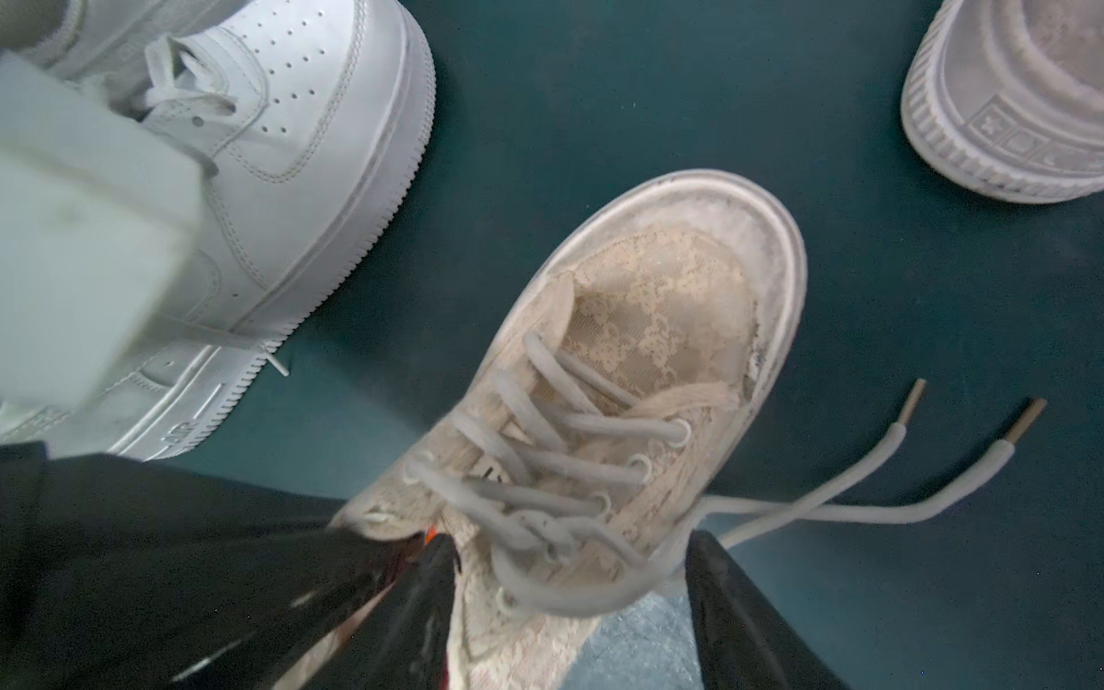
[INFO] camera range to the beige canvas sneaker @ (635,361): 14.4 cm
